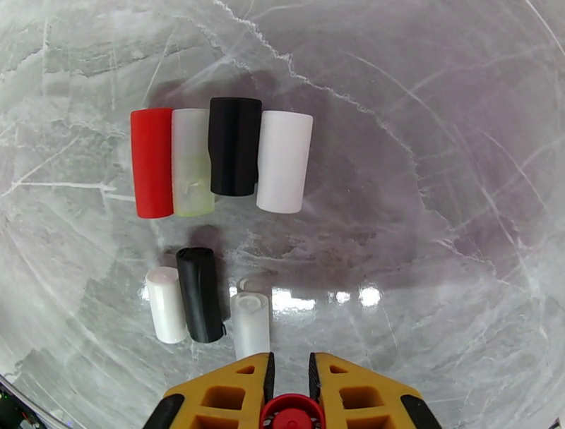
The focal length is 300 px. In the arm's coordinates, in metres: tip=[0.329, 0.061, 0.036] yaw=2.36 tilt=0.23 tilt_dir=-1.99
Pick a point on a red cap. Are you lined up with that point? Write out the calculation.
Red cap: pixel (293, 415)
Going straight down, the gripper lands at: (301, 314)
Offset right in the image ~ 0.002 m
Offset up in the image ~ 0.009 m (as if seen from straight overhead; perspective puts the point's pixel below the landing spot)
Image right, in the arm's axes = (cos(yaw), sin(yaw)) = (cos(2.36), sin(2.36)) = (-0.710, 0.704)
Image up, in the arm's axes = (-sin(yaw), cos(yaw)) = (-0.704, -0.710)
Move = offset right * image right + offset up * image up = 0.002 * (-0.710, 0.704) + 0.009 * (-0.704, -0.710) = (-0.008, -0.005) m
Goal = tip + move = (0.329, 0.061) + (-0.008, -0.005) = (0.321, 0.056) m
Distance to move = sqrt((-0.008)**2 + (-0.005)**2) = 0.009 m
Lined up (within 0.02 m)? 0.009 < 0.02, so yes
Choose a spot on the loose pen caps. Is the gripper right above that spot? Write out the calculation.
Loose pen caps: pixel (233, 144)
Going straight down, the gripper lands at: (301, 314)
Offset right in the image ~ -0.020 m
Offset up in the image ~ 0.069 m
Image right, in the arm's axes = (cos(yaw), sin(yaw)) = (cos(2.36), sin(2.36)) = (-0.710, 0.704)
Image up, in the arm's axes = (-sin(yaw), cos(yaw)) = (-0.704, -0.710)
Move = offset right * image right + offset up * image up = -0.020 * (-0.710, 0.704) + 0.069 * (-0.704, -0.710) = (-0.034, -0.063) m
Goal = tip + move = (0.329, 0.061) + (-0.034, -0.063) = (0.295, -0.002) m
Distance to move = sqrt((-0.034)**2 + (-0.063)**2) = 0.072 m
Lined up (within 0.02 m)? 0.072 >= 0.02, so no
